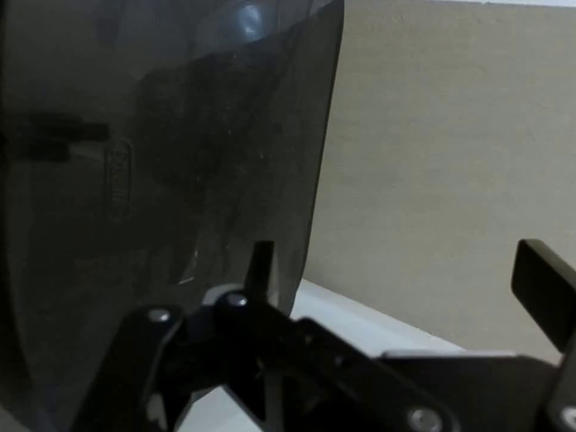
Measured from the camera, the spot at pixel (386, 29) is 0.66 metres away.
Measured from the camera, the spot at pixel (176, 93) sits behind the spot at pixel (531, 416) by 0.14 metres.
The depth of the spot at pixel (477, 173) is 0.63 metres.
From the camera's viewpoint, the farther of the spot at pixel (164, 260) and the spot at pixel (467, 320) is the spot at pixel (467, 320).
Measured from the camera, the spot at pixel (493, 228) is 0.63 metres away.
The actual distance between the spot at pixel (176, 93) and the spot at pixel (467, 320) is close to 0.61 metres.
